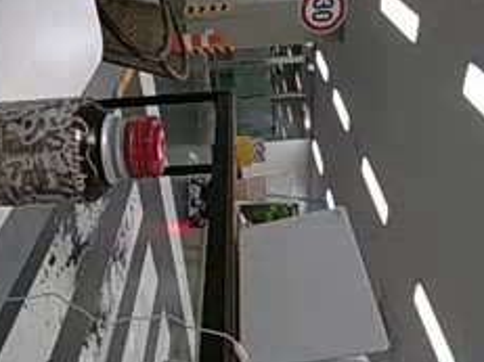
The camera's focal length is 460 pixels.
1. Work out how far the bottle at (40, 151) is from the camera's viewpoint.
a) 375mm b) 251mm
b
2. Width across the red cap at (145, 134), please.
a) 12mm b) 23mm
b
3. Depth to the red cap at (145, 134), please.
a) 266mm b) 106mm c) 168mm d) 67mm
a
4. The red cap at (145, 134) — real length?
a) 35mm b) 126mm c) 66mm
a
